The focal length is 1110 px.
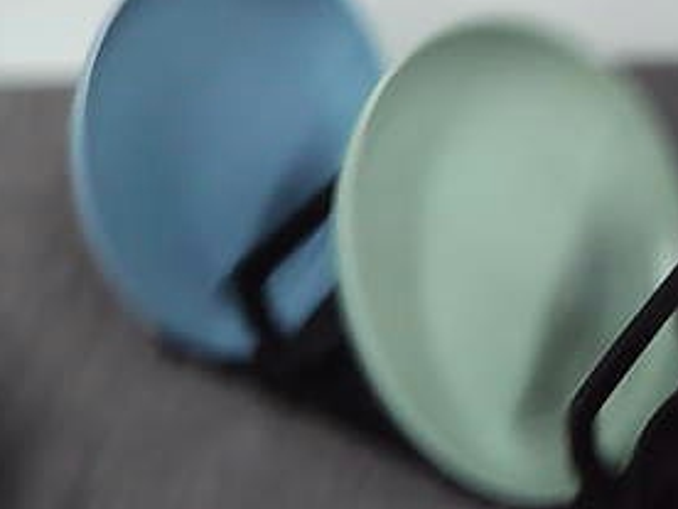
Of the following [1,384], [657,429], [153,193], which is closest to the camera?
[657,429]

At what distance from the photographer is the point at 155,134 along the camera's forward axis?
0.510 m

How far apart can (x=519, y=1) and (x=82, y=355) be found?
365mm

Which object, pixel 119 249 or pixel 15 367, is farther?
pixel 15 367

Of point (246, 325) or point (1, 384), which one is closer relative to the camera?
point (246, 325)

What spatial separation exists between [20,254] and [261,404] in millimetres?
214

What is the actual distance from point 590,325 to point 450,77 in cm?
12.7

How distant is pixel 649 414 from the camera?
19.06 inches

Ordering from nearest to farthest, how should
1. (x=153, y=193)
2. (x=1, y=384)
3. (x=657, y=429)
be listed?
(x=657, y=429), (x=153, y=193), (x=1, y=384)

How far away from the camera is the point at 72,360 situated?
58.8 centimetres

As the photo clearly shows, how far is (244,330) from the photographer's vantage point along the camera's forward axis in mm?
536

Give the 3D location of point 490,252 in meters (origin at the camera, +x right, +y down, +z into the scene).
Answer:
(0.063, -0.001, 0.475)

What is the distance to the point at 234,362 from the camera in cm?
54.6

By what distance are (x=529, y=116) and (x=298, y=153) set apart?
5.20 inches

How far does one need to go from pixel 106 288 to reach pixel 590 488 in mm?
308

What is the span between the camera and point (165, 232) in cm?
51.6

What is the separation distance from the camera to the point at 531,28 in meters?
0.467

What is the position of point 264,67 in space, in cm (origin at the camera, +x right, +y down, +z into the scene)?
(-3.7, -9.2, 55.2)

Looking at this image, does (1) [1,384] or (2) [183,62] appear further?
(1) [1,384]

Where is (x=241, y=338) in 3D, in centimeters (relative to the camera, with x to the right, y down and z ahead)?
(-4.7, 4.0, 53.3)

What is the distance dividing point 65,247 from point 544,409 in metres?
0.326

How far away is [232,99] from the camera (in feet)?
1.783

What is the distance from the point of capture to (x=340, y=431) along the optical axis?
0.525 metres
